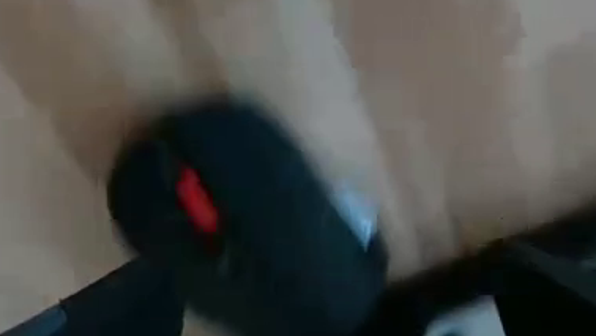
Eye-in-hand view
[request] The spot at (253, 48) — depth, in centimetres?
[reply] 13.9 centimetres or so.
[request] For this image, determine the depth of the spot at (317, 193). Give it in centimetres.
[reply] Around 14.5 centimetres.
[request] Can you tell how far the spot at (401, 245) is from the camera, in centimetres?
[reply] I'd estimate 18.6 centimetres.
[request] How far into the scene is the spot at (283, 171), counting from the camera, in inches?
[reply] It's 5.5 inches away.
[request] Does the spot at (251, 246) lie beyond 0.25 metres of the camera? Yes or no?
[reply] No
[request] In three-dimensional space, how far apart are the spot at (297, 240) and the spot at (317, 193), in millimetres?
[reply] Best guess: 14 millimetres.
